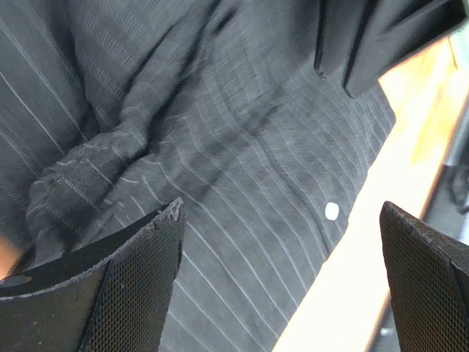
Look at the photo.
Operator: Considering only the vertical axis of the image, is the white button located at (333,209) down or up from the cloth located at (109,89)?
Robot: Down
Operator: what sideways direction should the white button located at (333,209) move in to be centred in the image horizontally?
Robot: Left
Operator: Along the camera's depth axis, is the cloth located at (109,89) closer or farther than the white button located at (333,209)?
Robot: Closer
